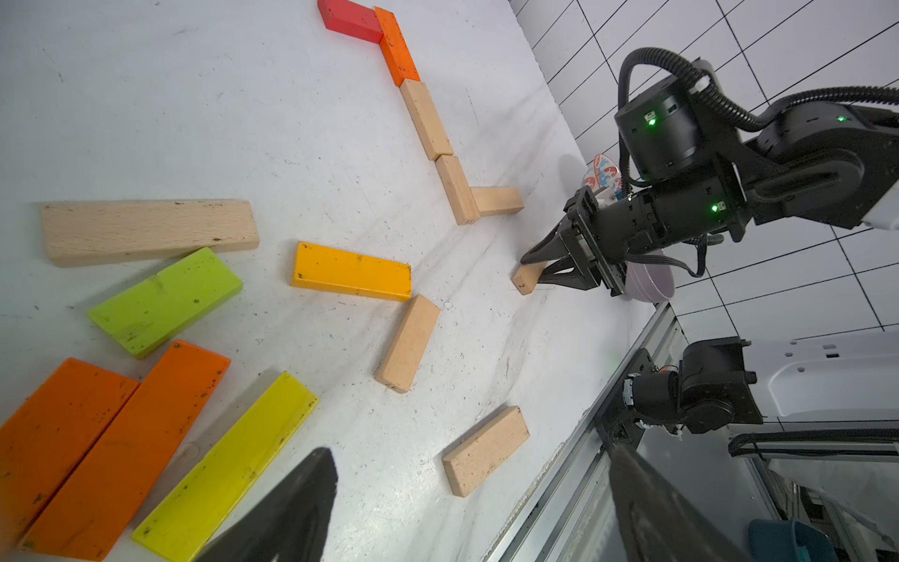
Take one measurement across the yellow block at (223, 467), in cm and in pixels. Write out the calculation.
Physical span ~ 2.9 cm
Endpoints: (207, 452), (248, 490)
Span in pixels = sqrt((248 - 207)**2 + (490 - 452)**2) = 56 px
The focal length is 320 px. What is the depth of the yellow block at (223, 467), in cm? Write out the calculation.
Distance from the camera = focal length * physical span / span in pixels = 320 * 2.9 / 56 = 16.6 cm
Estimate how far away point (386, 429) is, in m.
0.24
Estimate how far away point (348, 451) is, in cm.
21.8
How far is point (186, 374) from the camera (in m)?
0.17
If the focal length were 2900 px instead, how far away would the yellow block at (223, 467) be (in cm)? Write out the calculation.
Distance from the camera = focal length * physical span / span in pixels = 2900 * 2.9 / 56 = 150.2 cm
